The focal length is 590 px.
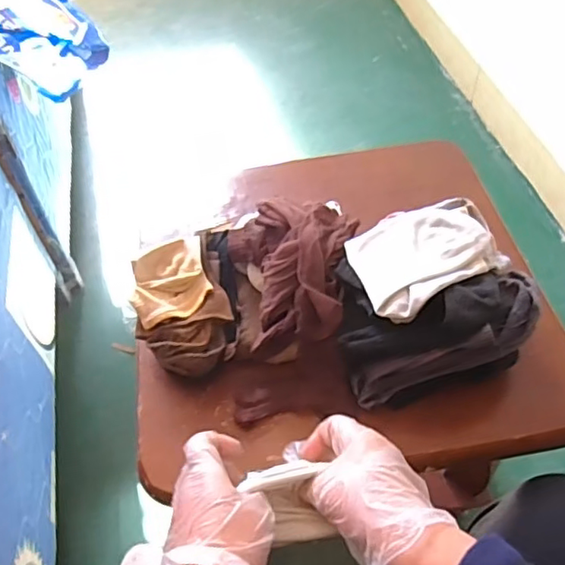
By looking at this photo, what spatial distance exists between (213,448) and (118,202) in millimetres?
1037

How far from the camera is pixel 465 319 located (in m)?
0.53

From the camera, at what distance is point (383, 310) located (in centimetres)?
54.2

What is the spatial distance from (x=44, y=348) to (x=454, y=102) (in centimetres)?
120.9

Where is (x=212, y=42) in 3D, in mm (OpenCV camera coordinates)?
(-221, -757, 1857)

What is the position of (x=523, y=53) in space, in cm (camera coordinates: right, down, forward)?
(54.4, -51.7, 133.1)

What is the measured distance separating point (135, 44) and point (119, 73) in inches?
7.92

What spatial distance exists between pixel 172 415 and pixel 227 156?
1029 millimetres

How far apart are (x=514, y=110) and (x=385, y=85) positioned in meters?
0.39

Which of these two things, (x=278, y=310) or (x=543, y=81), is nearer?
(x=278, y=310)

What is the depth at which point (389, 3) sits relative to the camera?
1.96 metres

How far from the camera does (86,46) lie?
1.13 m

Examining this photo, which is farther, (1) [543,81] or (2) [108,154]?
(2) [108,154]

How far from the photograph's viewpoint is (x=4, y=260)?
89.1 centimetres

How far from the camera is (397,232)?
2.000ft

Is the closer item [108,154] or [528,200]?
[528,200]

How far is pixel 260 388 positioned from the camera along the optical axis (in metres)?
0.61

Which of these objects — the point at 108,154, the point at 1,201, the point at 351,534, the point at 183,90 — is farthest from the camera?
the point at 183,90

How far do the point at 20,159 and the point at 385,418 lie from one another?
2.559ft

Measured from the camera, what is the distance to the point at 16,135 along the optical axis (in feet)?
3.32

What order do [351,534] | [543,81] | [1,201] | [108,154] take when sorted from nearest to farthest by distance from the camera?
[351,534]
[1,201]
[543,81]
[108,154]

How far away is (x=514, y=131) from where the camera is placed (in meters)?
1.40

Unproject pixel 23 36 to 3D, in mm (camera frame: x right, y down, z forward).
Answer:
(-446, -425, 1017)
